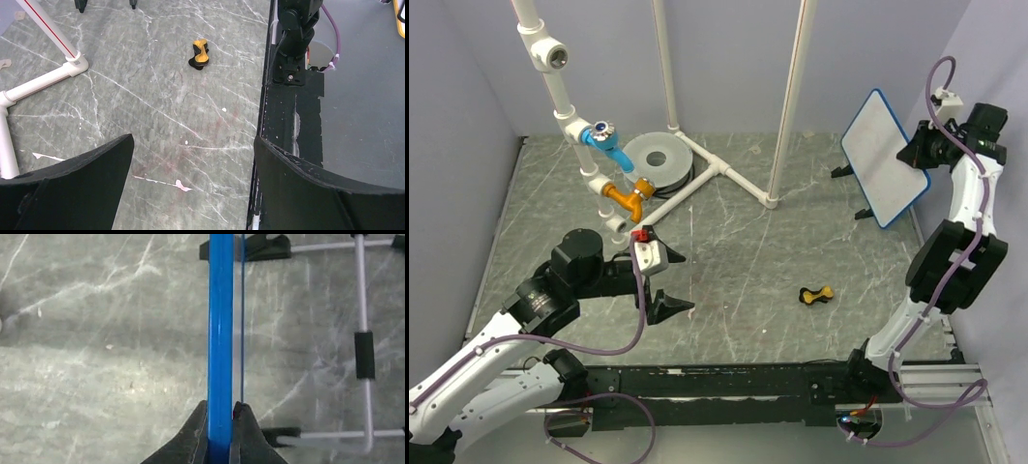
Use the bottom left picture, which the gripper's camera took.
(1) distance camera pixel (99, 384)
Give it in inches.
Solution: 15.8 inches
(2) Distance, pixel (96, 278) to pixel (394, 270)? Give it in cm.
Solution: 25.8 centimeters
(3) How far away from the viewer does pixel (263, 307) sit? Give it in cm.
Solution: 37.1 centimeters
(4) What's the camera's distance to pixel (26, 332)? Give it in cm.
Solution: 42.5 centimeters
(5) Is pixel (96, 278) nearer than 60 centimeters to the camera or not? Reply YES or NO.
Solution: YES
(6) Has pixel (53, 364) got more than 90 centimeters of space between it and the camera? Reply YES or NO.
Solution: NO
